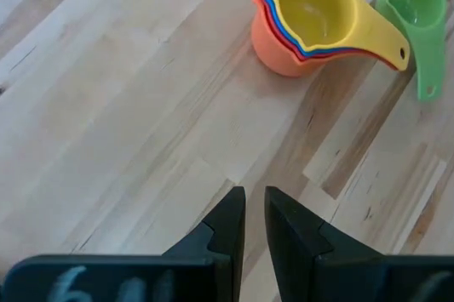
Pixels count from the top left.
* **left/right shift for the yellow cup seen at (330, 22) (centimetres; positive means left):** -8
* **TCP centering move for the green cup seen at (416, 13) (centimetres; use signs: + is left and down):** [-19, -10]
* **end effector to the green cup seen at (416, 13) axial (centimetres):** 24
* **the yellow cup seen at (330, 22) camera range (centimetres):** 25
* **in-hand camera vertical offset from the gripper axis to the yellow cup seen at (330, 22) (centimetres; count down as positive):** -8
